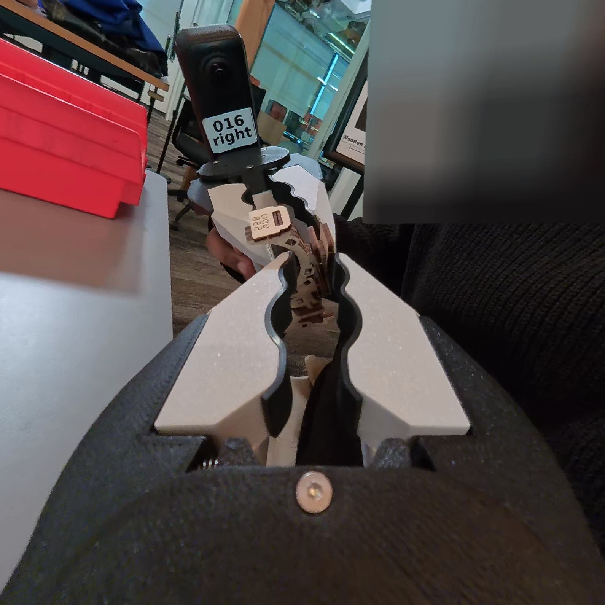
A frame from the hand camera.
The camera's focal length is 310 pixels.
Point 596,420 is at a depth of 15.6 cm.
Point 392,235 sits 37.6 cm from the camera.
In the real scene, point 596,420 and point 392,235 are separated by 26.7 cm, point to point.
